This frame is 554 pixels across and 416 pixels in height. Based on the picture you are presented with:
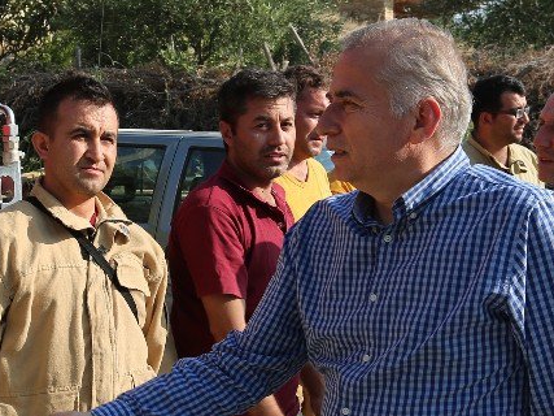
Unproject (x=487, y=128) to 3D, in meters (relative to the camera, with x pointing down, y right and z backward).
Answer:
(-0.39, 1.05, -5.51)

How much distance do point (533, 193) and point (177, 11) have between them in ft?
62.9

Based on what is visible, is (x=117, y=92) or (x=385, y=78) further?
(x=117, y=92)

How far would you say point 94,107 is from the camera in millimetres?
3037

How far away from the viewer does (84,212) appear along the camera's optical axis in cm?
308

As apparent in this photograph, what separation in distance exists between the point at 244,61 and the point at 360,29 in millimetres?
17758

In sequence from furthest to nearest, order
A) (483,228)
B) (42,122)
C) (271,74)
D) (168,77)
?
(168,77) → (271,74) → (42,122) → (483,228)

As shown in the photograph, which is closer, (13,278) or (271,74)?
(13,278)

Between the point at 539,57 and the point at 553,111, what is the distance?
10.0 m

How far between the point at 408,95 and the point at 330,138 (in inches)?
7.2

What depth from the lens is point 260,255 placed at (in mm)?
3483

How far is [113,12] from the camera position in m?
21.3

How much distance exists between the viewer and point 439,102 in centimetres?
211

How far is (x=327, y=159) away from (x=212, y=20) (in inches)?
589

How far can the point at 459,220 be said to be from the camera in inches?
80.8

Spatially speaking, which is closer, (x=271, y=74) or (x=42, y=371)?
(x=42, y=371)

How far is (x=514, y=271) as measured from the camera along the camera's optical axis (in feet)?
6.47

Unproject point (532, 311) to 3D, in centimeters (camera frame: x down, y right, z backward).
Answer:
(19, 46, -197)

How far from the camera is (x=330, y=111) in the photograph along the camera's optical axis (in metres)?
2.17

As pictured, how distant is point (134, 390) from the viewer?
2537mm

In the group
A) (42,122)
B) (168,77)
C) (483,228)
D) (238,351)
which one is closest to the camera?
(483,228)

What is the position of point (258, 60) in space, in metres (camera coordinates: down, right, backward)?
(-2.77, -0.36, -20.45)

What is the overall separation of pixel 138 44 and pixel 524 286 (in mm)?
19720
